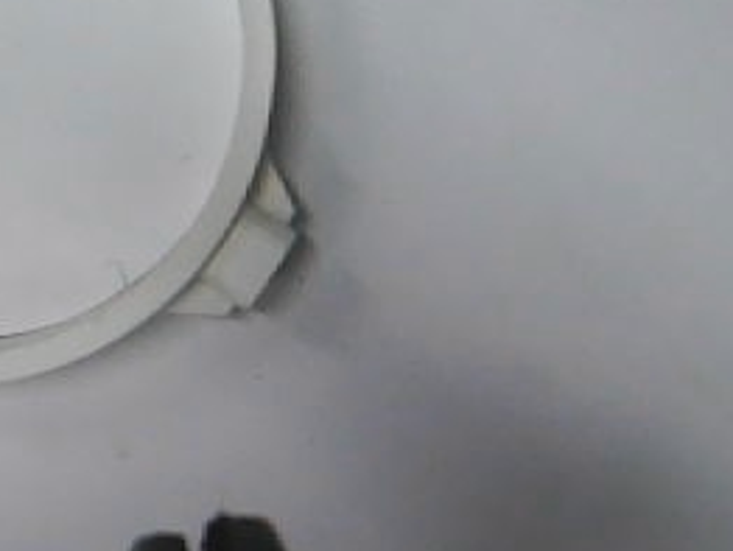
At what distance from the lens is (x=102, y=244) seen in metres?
0.260

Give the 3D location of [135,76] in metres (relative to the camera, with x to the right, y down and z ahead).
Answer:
(-0.043, -0.038, 0.256)

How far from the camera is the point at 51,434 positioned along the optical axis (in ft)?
0.866

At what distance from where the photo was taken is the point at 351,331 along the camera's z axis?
26.7cm

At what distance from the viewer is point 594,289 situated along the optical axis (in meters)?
0.269

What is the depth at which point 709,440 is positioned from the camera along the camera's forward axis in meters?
0.274

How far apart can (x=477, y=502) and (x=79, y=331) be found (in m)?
0.084

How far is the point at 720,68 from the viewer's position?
0.878 ft

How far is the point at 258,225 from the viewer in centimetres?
24.8

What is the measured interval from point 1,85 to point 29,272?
1.42 inches

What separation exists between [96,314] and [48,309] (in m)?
0.014

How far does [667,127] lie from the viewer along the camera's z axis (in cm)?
26.8

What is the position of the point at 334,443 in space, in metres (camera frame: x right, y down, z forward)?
(-0.006, 0.032, 0.268)

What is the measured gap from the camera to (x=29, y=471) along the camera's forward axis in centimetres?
26.4

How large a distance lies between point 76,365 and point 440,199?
77mm

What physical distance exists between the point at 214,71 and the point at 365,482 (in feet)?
0.276

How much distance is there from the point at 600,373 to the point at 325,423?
5.3 cm

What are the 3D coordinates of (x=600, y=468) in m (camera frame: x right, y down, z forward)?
(0.044, 0.037, 0.272)
